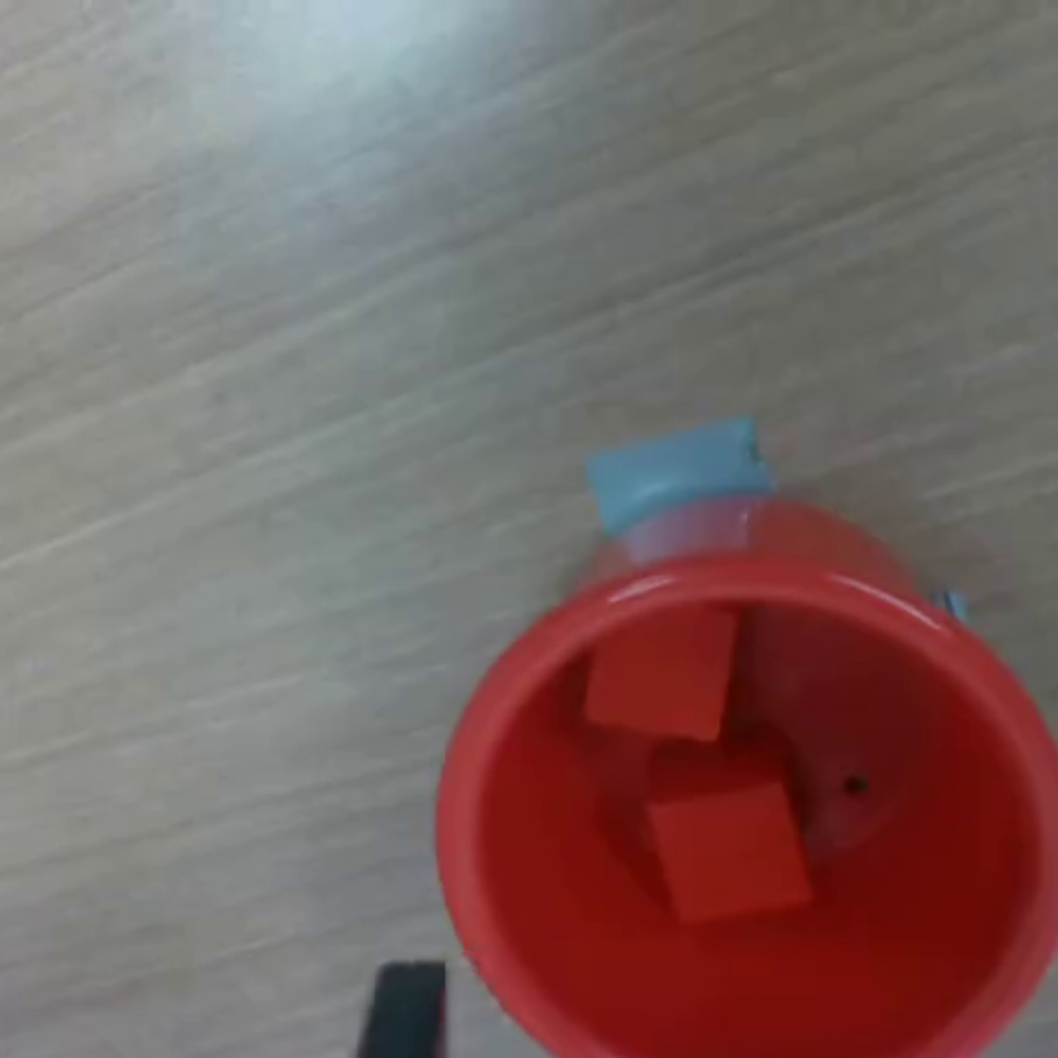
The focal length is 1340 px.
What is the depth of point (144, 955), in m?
0.313
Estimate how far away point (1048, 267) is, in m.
0.247
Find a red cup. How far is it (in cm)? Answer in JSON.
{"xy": [931, 794], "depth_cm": 25.6}
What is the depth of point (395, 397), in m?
0.269
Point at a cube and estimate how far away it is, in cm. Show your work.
Location: (662, 671)
Edges: (594, 657), (729, 678)
Size in the image = sqrt((729 - 594)**2 + (678 - 657)**2) = 137 px
Real size ~ 2.6 cm
Distance = focal length * real size / size in the image = 1340 * 2.6 / 137 = 25.4 cm
